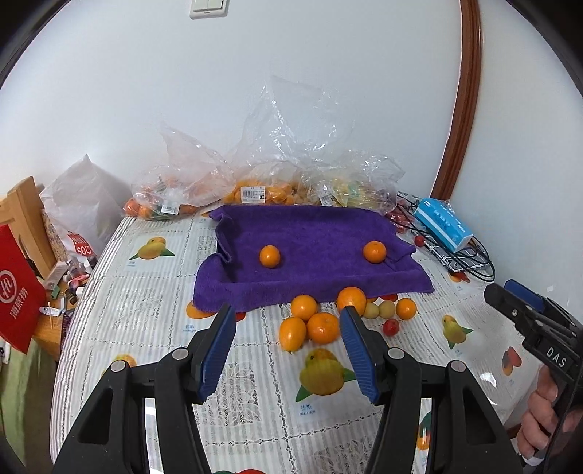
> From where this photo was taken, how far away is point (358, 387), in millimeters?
214 millimeters.
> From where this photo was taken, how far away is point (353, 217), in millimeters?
476 millimeters.
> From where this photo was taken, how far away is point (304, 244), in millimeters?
406 millimeters.
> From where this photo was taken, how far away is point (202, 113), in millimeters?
442 millimeters.
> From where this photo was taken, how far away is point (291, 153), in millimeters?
316 millimeters.
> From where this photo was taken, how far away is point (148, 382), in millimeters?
60 millimeters.
